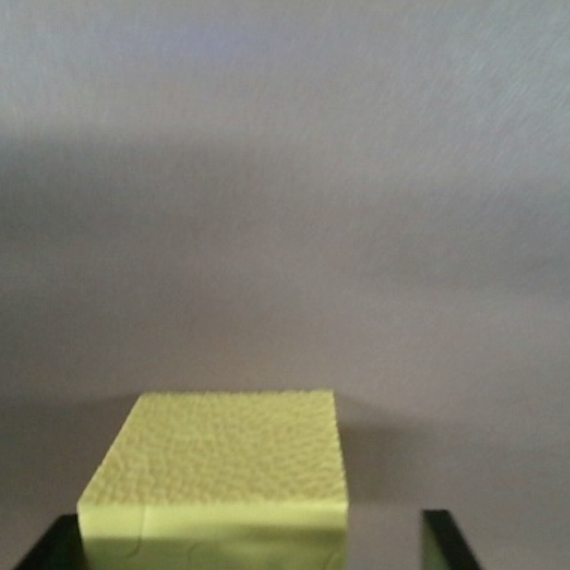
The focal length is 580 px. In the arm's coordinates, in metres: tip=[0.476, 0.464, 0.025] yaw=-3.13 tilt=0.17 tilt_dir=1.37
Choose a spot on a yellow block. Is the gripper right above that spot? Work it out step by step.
Yellow block: pixel (227, 525)
Spot straight below the gripper: (258, 521)
Error right in the image ≈ -0.003 m
Error up in the image ≈ 0.024 m
Image right, in the arm's axes = (cos(yaw), sin(yaw)) = (cos(-3.13), sin(-3.13)) = (-1.000, -0.012)
Image up, in the arm's axes = (-sin(yaw), cos(yaw)) = (0.012, -1.000)
Move = error right × image right + error up × image up = -0.003 × (-1.000, -0.012) + 0.024 × (0.012, -1.000) = (0.003, -0.024) m
Target = tip + move = (0.476, 0.464) + (0.003, -0.024) = (0.479, 0.440) m
Distance to move = √(0.003² + (-0.024)²) = 0.024 m
Lined up (within 0.02 m)? 0.024 ≥ 0.02, so no
